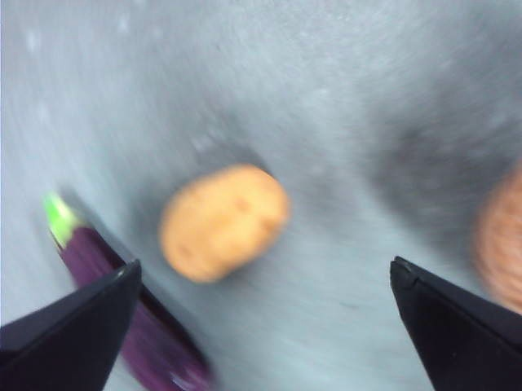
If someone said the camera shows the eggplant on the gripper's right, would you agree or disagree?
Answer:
disagree
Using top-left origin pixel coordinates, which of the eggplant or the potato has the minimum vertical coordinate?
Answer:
the potato
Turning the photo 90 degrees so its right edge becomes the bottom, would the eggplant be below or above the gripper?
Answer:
above
